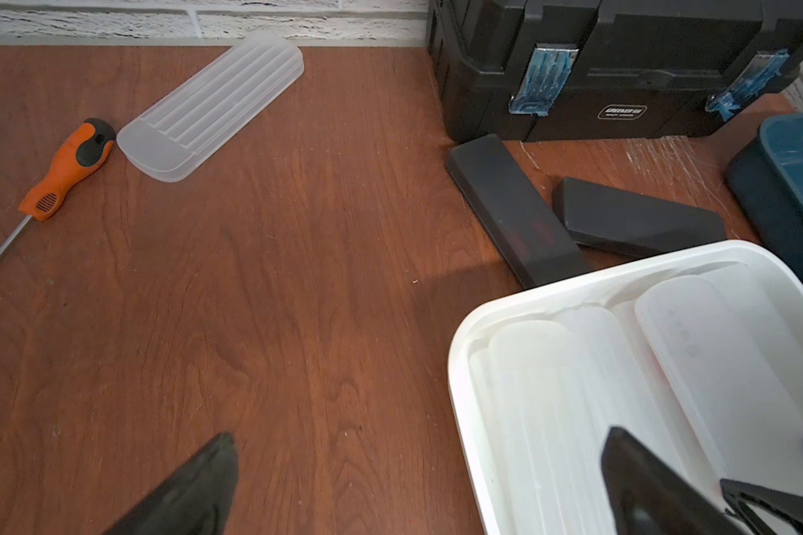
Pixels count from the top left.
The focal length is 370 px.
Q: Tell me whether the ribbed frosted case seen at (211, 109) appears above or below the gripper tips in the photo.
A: above
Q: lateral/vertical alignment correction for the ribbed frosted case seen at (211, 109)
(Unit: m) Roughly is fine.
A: left by 0.23 / up by 0.02
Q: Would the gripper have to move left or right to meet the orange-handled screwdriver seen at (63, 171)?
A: left
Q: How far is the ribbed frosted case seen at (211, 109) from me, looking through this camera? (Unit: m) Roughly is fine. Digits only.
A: 0.41
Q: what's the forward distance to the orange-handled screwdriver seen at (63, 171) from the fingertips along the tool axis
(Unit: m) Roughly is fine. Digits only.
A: 0.27
